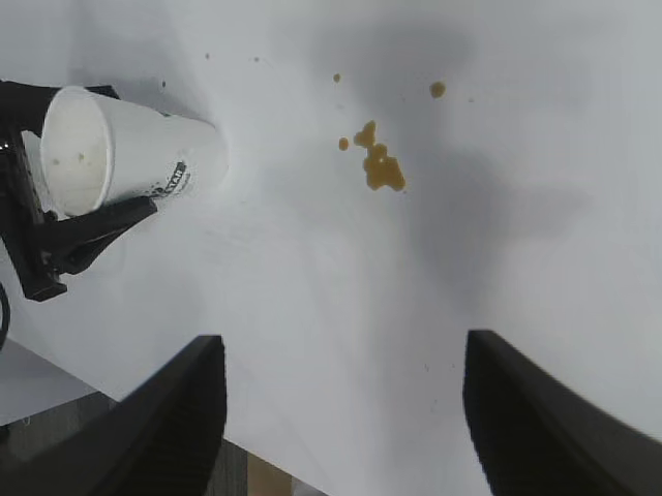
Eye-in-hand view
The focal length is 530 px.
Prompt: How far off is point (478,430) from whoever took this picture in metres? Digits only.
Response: 0.112

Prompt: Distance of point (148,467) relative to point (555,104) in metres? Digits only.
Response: 0.278

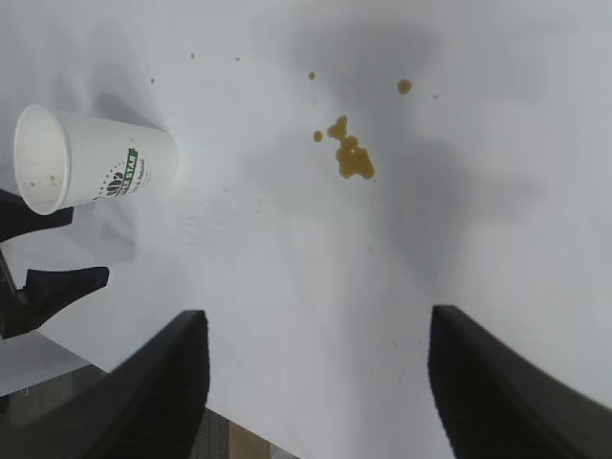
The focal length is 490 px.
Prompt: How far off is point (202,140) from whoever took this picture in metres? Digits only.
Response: 0.433

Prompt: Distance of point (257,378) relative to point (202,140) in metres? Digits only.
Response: 0.209

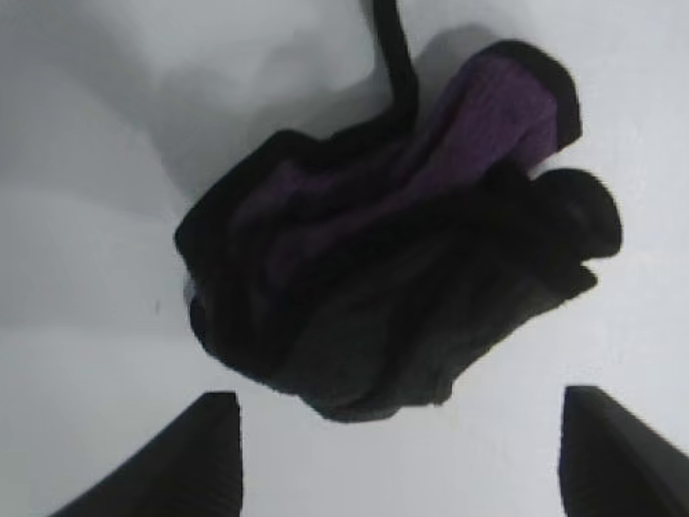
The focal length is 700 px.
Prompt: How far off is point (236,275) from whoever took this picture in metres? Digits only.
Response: 0.157

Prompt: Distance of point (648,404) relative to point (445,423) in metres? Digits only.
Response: 0.058

